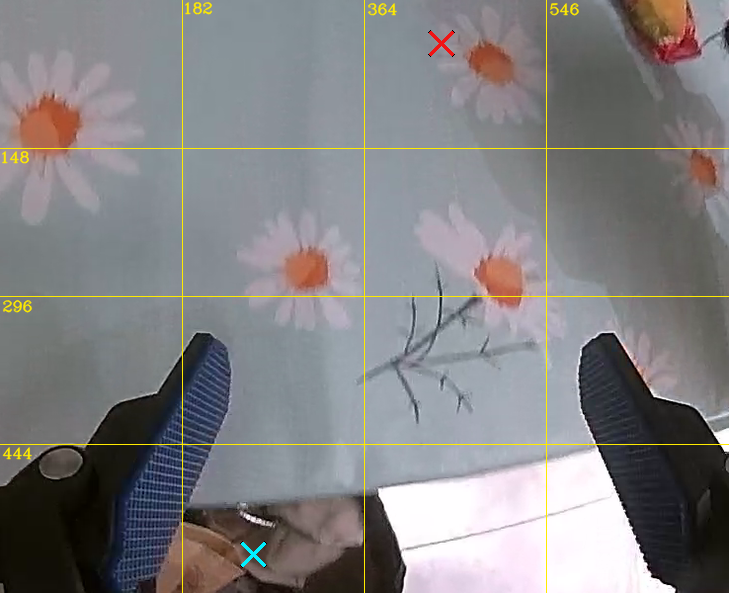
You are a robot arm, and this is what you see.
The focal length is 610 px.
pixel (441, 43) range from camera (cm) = 24.7
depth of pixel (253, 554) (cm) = 55.8
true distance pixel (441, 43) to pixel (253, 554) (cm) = 50.1
